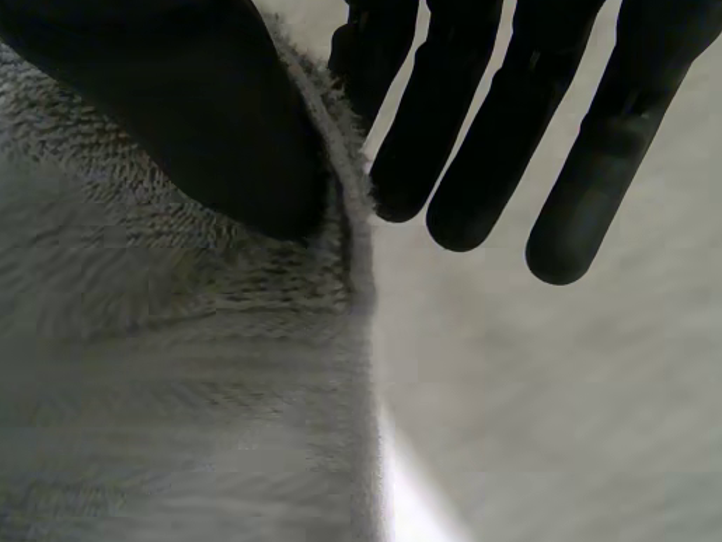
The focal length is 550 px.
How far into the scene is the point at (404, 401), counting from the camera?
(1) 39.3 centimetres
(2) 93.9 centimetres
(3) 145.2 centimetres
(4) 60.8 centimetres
(4) 60.8 centimetres

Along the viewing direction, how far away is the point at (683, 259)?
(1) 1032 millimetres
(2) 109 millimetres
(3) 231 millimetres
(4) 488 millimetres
(4) 488 millimetres

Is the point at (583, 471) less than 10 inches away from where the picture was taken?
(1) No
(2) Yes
(1) No

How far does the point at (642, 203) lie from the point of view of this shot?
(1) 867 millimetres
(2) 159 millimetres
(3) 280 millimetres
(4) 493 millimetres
(4) 493 millimetres

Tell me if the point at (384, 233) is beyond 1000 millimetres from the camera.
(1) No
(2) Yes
(1) No

